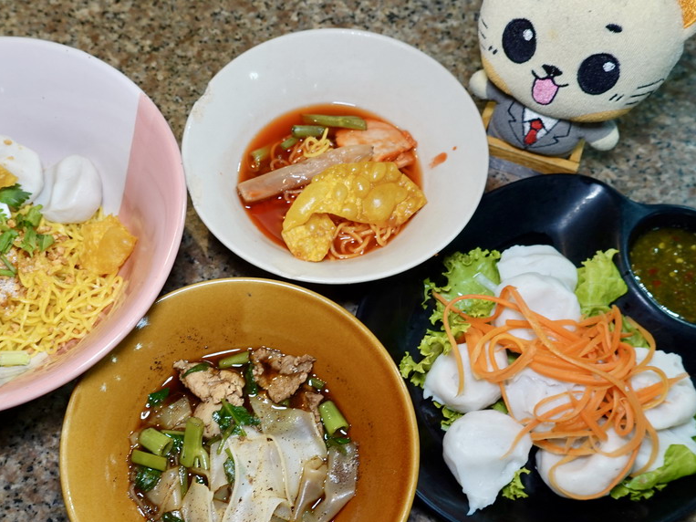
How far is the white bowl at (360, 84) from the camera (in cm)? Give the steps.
Endpoints: (180, 151), (488, 151)
Actual size ≈ 18.5 cm
Apparent size = 488 - 180 = 308 px
Focal length ≈ 730 px
Distance from the camera = focal length * actual size / apparent size = 730 * 18.5 / 308 = 43.8 cm
